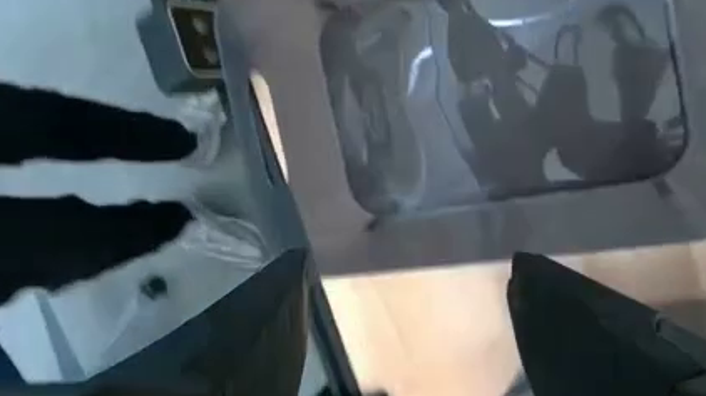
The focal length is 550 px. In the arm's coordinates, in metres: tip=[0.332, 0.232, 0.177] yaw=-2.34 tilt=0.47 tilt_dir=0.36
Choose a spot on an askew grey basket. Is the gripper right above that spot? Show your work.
Askew grey basket: at (574, 144)
Spot straight below the gripper: (540, 156)
Offset right in the picture: about 0.016 m
Offset up in the picture: about 0.007 m
Picture right, in the arm's axes = (cos(yaw), sin(yaw)) = (cos(-2.34), sin(-2.34)) = (-0.696, -0.718)
Picture up, in the arm's axes = (-sin(yaw), cos(yaw)) = (0.718, -0.696)
Move = offset right * picture right + offset up * picture up = 0.016 * (-0.696, -0.718) + 0.007 * (0.718, -0.696) = (-0.006, -0.016) m
Target = tip + move = (0.332, 0.232) + (-0.006, -0.016) = (0.326, 0.216) m
Distance to move = sqrt((-0.006)^2 + (-0.016)^2) = 0.017 m
Lined up (within 0.02 m)? 0.017 < 0.02, so yes
